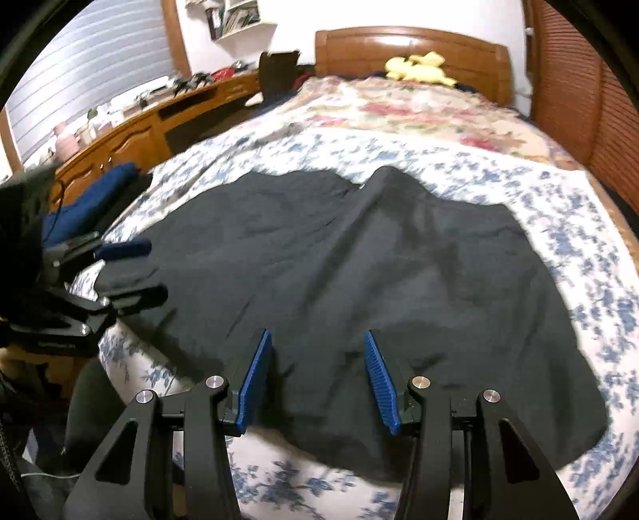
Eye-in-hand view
From this vantage point, how far off is the cluttered wooden desk at (132,124), in centimeters? Return JSON.
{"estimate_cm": 78.4}
From where this photo was taken, how far away is the surface at (166,148), in centimeters? Return JSON.
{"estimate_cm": 103.7}
Which sits in front relative to the camera, the surface at (250,68) or the surface at (212,116)? Return JSON.
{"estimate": "surface at (212,116)"}
Find which of the surface at (240,420) and the surface at (137,100) lies farther from the camera. Return JSON.
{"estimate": "surface at (137,100)"}
Which is farther from the spot the photo was taken from, the surface at (199,178) or the surface at (412,427)? Return JSON.
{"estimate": "surface at (199,178)"}
If you measured straight from the cluttered wooden desk at (132,124) to the surface at (412,427) with a ruler, what would you get, in centimeters? Return JSON.
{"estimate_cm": 137.8}
What is the distance between the surface at (199,178) and the surface at (212,116), measured point to point, in centimeters? Return JSON.
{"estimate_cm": 118.2}
need distance the surface at (240,420) to the surface at (137,100)
[centimeters] Return JSON.
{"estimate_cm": 189.3}
